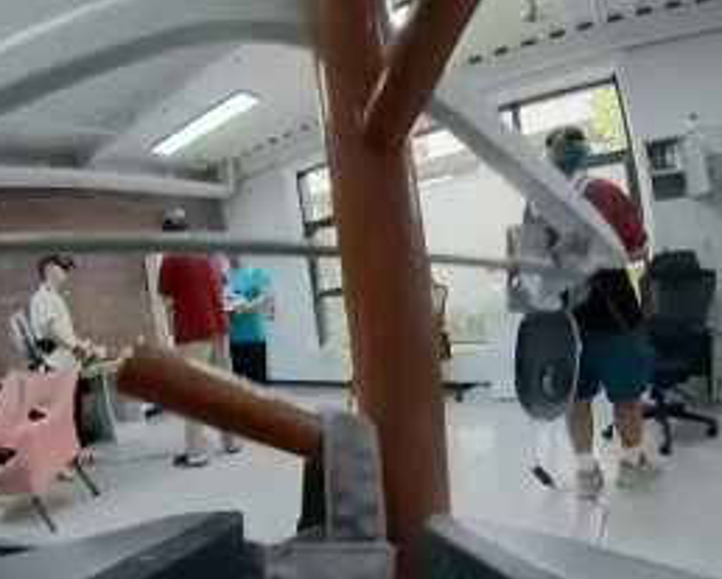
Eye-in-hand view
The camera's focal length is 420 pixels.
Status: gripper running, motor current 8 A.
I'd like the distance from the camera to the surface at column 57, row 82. About 0.13 m
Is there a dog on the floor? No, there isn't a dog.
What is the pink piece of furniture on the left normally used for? It is a chair, normally used for sitting on.
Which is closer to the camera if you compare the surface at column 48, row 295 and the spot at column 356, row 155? The spot at column 356, row 155
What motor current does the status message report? The status message reports a motor current of 8 A.
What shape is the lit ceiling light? The ceiling light is a long, narrow rectangle.
